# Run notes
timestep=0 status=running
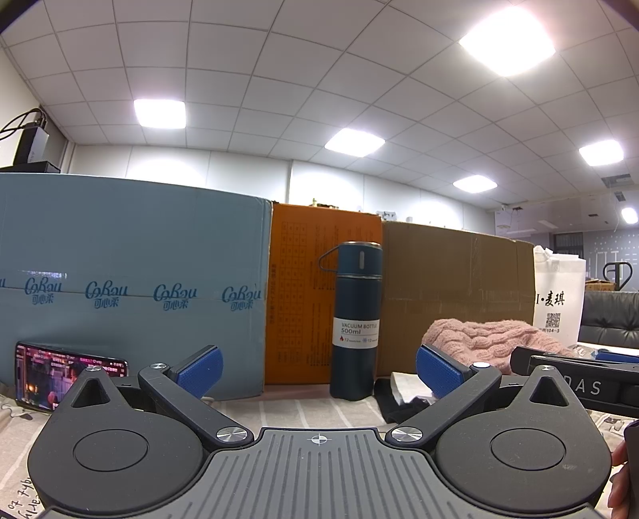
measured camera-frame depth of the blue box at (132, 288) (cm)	28.7
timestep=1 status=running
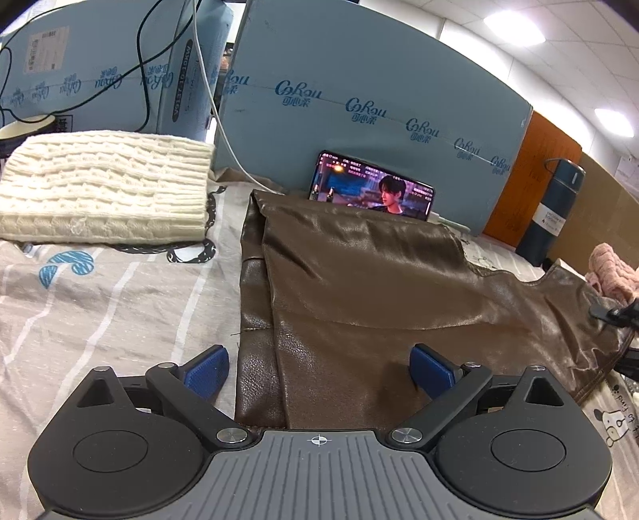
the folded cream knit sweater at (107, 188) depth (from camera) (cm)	19.7
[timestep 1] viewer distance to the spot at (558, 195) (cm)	40.0
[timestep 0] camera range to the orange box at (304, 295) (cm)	45.1
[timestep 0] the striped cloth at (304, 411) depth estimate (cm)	32.6
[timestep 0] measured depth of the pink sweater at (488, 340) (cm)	30.2
